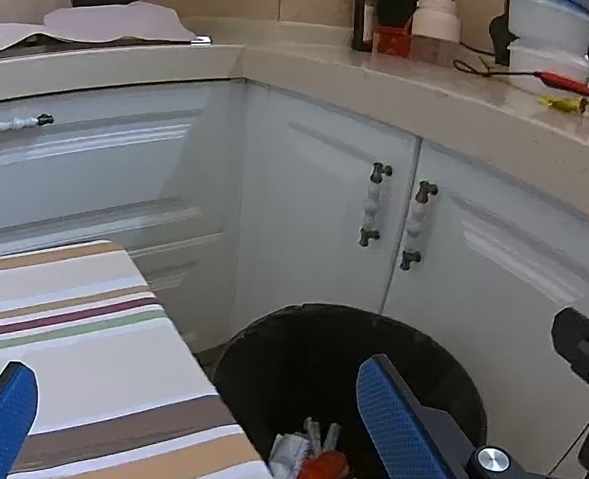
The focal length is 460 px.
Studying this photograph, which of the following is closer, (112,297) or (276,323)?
(112,297)

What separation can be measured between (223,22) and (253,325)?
84.6 centimetres

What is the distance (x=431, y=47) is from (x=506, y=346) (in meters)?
0.664

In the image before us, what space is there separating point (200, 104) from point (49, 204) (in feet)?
1.049

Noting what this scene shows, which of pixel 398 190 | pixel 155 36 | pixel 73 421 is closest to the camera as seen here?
pixel 73 421

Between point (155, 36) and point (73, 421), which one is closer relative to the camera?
point (73, 421)

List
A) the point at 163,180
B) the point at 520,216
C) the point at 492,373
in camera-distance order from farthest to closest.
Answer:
1. the point at 163,180
2. the point at 492,373
3. the point at 520,216

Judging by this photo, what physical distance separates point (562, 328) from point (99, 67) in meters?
0.688

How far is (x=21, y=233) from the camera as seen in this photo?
2.208ft

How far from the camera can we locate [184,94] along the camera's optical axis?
0.748 m

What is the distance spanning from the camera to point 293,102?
720 mm

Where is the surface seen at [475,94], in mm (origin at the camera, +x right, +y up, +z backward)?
(218, 164, -485)

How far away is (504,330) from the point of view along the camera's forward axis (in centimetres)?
48.8

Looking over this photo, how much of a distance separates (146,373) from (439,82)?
473mm

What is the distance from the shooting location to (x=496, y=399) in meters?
0.502

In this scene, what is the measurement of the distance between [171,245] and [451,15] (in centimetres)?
76.4

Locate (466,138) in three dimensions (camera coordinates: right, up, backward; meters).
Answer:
(0.187, 0.105, -0.456)

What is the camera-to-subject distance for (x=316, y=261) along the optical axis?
2.498ft

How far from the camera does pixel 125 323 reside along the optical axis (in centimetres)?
34.4

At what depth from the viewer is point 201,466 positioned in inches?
9.41

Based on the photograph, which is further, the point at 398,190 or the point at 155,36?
the point at 155,36

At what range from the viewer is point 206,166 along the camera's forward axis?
33.18 inches

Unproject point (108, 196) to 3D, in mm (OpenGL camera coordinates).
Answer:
(-322, 76, -748)
